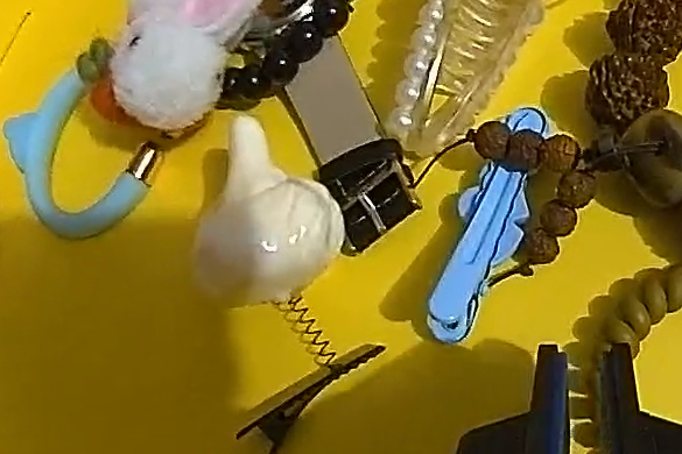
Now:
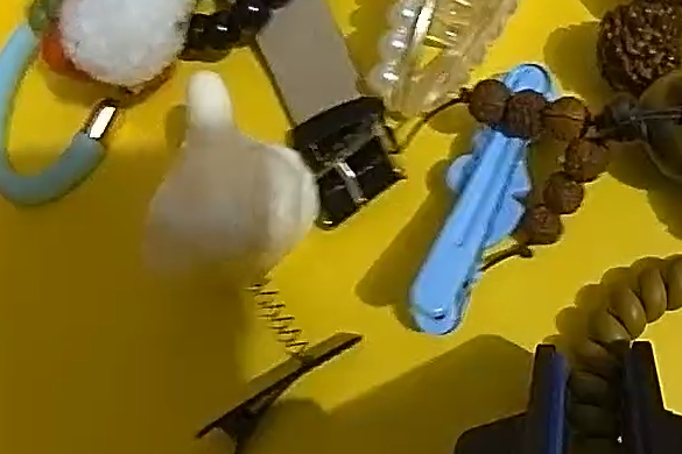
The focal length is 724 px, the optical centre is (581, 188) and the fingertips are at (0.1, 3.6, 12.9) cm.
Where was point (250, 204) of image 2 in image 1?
[285, 231]
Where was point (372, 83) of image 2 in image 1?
[389, 126]
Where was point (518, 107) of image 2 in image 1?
[518, 145]
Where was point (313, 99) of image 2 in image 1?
[336, 141]
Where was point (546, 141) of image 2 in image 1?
[542, 173]
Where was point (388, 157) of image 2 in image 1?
[406, 191]
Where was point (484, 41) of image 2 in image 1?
[487, 88]
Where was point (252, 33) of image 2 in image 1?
[281, 83]
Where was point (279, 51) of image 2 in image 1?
[304, 99]
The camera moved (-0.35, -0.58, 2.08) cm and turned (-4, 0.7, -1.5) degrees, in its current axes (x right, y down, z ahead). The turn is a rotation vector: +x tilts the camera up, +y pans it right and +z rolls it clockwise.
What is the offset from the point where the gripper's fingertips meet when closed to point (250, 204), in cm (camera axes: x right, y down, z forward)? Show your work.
Match in image 1: (285, 231)
Lens distortion: large, but it mostly cancels out here
Without the rotation = (285, 231) rotated by (4, -0.7, 1.5) degrees = (275, 173)
Parallax in y = 173 - 204 = -31 px
Pixels from centre = 173 - 188 = -15 px
Depth = (focal length * move down - pixels from centre * move ahead) / parallax = (724 * (-0.58) - (-15) * 2.08) / (-31) = (-419.92 - (-31.2)) / (-31) = -388.72 / (-31) = 12.5 cm
Right of the camera ~ -6.2 cm
Down from the camera ~ 0.3 cm
From the fingertips = (right, down, depth) - fingertips = (-6.2, 0.3, 12.5) - (0.1, 3.6, 12.9) = (-6.3, -3.3, -0.4) cm
Between the fingers? no
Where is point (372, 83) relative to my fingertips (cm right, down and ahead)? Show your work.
Match in image 1: (389, 126)
Lens distortion: too large to triangulate
Depth by eye ~ 14.1 cm
Right of the camera = (x - centre x) * depth / focal length = (372 - 581) * 14.1 / 724 = -4.1 cm
Down from the camera = (y - centre y) * depth / focal length = (83 - 188) * 14.1 / 724 = -2.0 cm
From the fingertips = (right, down, depth) - fingertips = (-4.1, -2.0, 14.1) - (0.1, 3.6, 12.9) = (-4.2, -5.6, 1.2) cm
Between the fingers? no
